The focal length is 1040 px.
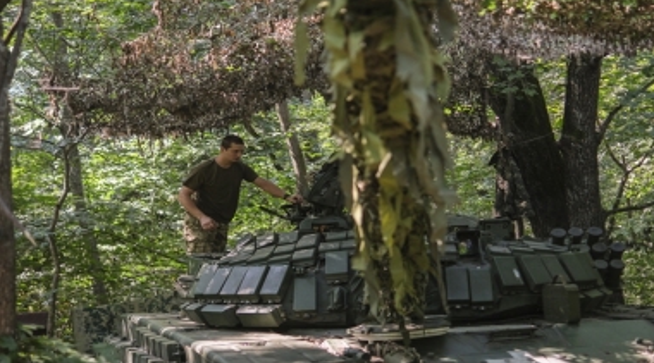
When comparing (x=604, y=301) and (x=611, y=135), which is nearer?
(x=604, y=301)

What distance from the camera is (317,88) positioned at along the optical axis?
12.0m

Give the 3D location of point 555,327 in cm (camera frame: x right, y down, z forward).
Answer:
(154, 99, 696)

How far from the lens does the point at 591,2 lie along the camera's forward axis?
28.7 feet

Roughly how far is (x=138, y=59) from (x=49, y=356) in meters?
6.84

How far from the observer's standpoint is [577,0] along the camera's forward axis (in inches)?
346

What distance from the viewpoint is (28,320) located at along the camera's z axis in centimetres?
1139

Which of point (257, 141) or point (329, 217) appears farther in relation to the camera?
point (257, 141)

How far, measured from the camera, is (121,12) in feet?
43.8

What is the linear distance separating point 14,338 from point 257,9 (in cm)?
564

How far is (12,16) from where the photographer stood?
42.3ft

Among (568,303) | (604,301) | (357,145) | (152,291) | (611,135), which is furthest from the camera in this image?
(152,291)

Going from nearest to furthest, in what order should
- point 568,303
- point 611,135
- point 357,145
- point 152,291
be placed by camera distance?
1. point 357,145
2. point 568,303
3. point 611,135
4. point 152,291

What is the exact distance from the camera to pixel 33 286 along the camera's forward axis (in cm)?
1526

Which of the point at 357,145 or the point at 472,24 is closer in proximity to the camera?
the point at 357,145

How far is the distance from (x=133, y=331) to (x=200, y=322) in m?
1.56

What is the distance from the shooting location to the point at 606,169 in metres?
17.3

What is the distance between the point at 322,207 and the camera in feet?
28.9

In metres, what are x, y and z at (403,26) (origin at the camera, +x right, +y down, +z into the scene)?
(0.23, -0.46, 3.09)

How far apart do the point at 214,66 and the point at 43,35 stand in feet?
11.0

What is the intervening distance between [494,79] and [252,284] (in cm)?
475

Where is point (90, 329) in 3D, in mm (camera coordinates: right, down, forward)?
(-2516, 1576, 11310)

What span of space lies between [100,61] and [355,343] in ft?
27.7
